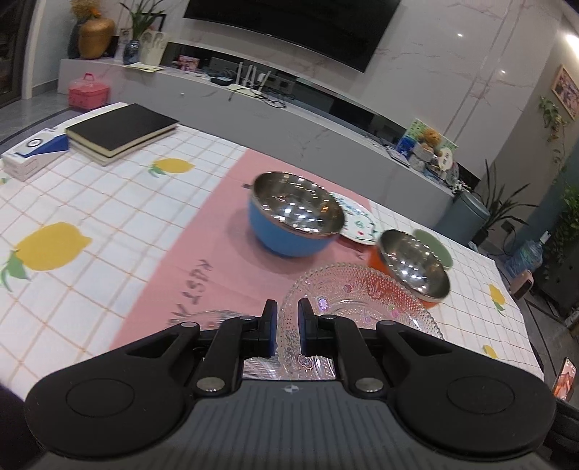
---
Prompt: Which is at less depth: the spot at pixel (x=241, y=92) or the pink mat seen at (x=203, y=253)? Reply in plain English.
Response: It looks like the pink mat seen at (x=203, y=253) is nearer.

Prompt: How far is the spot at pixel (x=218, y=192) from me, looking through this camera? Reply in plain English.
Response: Around 0.42 m.

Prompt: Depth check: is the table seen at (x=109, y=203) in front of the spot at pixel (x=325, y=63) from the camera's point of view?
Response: Yes

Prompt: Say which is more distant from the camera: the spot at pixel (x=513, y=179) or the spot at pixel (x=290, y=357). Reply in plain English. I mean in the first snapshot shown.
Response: It would be the spot at pixel (x=513, y=179).

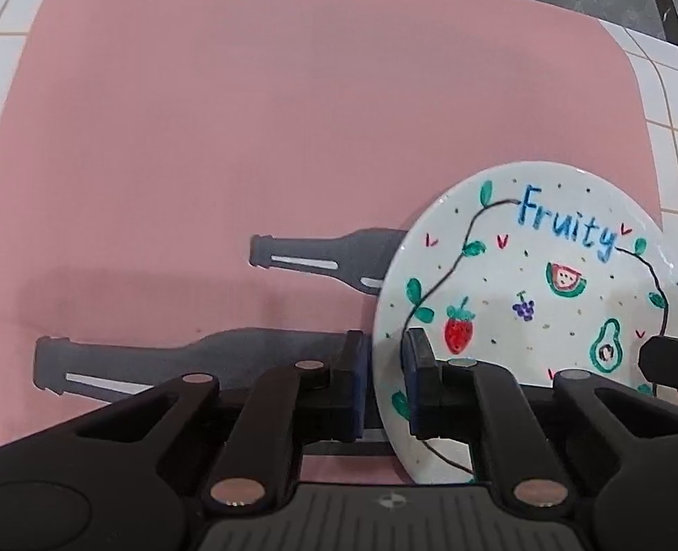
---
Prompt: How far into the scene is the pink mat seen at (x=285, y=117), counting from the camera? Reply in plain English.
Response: 0.20 m from the camera.

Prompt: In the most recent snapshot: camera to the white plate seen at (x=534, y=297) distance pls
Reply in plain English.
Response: That's 0.19 m.

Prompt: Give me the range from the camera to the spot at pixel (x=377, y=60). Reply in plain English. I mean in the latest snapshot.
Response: Maybe 0.21 m.

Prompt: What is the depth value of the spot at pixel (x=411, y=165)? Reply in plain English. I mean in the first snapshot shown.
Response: Its depth is about 1.62 m.

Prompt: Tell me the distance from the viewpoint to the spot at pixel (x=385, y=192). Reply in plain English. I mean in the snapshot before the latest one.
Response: I'd say 1.65 m.

